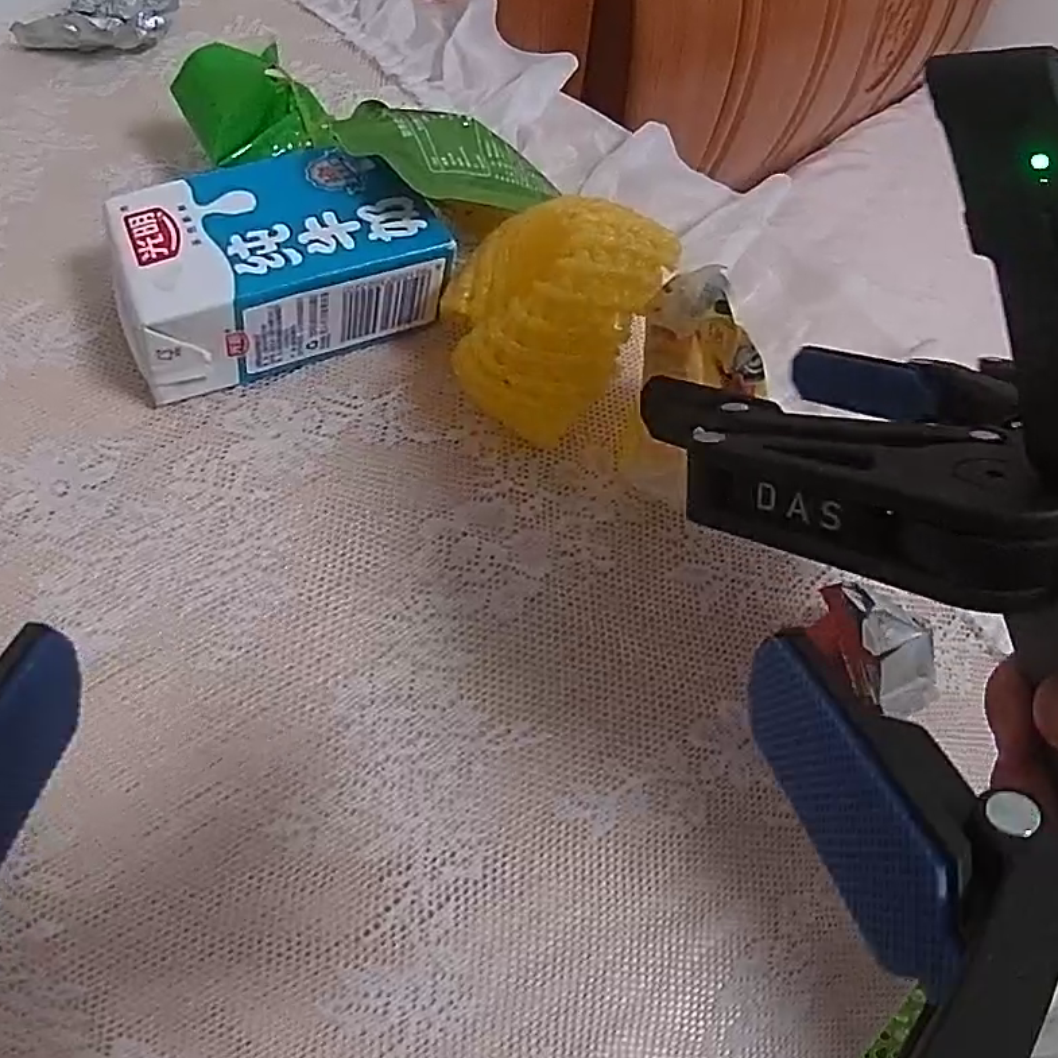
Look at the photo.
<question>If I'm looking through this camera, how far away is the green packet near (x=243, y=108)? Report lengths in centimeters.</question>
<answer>Estimated at 29.5 centimeters.</answer>
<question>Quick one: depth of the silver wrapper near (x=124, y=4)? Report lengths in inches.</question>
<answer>Somewhere near 15.3 inches.</answer>
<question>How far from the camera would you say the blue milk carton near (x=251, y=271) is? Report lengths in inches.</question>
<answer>I'd say 9.7 inches.</answer>
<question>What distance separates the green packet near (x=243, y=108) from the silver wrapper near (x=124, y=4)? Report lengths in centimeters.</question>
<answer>16.8 centimeters</answer>
